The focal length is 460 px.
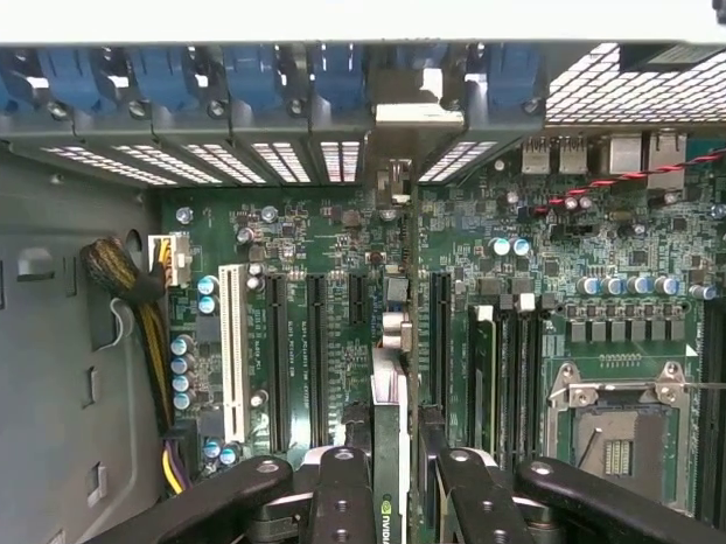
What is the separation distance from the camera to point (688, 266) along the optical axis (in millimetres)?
236

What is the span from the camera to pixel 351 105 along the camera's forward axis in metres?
0.117

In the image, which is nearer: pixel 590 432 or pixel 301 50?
pixel 301 50

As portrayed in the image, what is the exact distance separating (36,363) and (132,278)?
0.039 meters

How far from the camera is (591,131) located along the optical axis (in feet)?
0.654

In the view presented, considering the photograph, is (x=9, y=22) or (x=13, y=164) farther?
(x=13, y=164)

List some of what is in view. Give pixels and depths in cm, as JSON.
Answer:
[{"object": "gpu", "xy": [390, 422], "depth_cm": 13.7}, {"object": "green motherboard", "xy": [304, 246], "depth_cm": 22.9}, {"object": "processor socket", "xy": [620, 429], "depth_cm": 23.6}]

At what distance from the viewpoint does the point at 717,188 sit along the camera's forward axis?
235 millimetres

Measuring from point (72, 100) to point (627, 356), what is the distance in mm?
257

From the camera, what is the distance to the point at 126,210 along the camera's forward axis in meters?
0.202

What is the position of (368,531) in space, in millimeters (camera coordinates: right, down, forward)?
(1, 43, 74)

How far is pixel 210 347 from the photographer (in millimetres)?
229

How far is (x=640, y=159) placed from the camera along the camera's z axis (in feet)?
0.675

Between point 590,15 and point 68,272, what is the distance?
0.558 feet

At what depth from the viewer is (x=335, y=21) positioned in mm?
78

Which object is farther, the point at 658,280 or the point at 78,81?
the point at 658,280

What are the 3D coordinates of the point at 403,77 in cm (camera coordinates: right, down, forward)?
(1.0, -5.0, 11.9)

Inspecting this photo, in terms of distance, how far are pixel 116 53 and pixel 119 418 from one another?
149 millimetres
